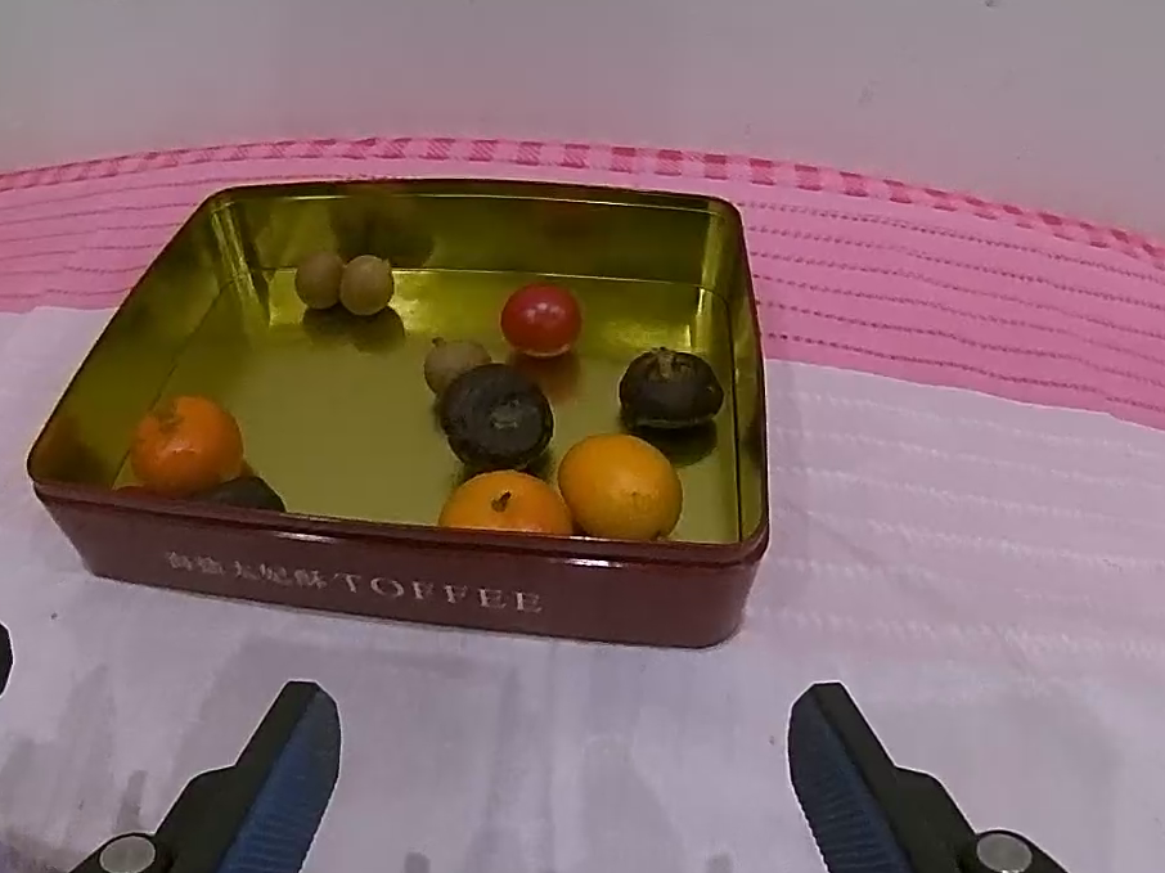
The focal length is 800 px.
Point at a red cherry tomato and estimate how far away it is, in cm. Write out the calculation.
Location: (540, 318)
Edges: (499, 320), (581, 320)
Apparent span = 581 − 499 = 82 px
Physical span ≈ 3.1 cm
Depth = focal length × physical span ÷ apparent span = 800 × 3.1 ÷ 82 = 30.2 cm
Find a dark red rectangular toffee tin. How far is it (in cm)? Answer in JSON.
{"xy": [439, 602], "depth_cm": 22.8}
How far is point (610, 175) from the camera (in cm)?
39.9
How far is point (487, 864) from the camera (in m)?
0.20
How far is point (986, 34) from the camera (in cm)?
32.3
